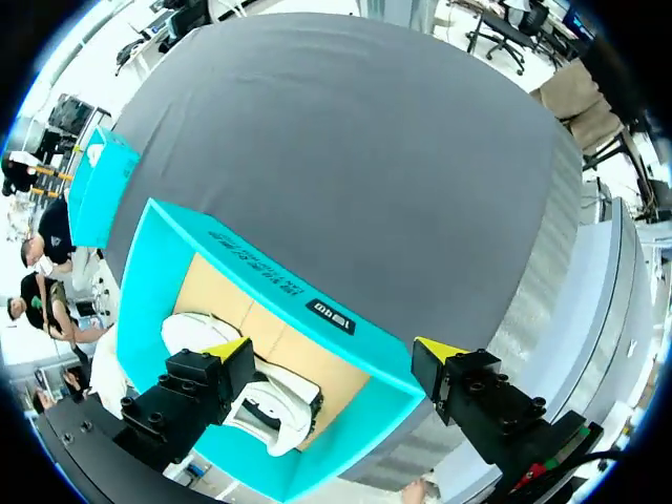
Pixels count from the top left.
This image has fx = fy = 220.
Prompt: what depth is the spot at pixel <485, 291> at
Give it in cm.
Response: 27.2 cm

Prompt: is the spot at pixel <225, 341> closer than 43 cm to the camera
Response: Yes

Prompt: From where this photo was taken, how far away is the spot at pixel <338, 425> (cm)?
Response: 25.6 cm

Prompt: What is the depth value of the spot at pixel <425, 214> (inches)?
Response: 11.4 in

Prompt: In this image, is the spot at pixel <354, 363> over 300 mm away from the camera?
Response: No

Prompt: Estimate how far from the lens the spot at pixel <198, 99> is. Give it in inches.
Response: 14.6 in

